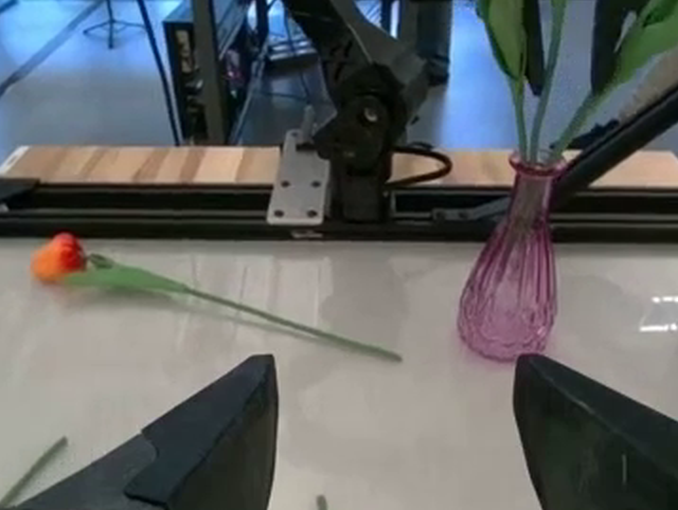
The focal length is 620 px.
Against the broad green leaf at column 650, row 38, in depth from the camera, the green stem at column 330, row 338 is farther.
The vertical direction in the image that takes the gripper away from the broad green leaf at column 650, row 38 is down.
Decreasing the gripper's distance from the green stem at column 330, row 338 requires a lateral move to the left.
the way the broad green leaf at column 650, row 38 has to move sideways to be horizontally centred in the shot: left.
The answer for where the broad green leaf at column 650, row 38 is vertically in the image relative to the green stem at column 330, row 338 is up.
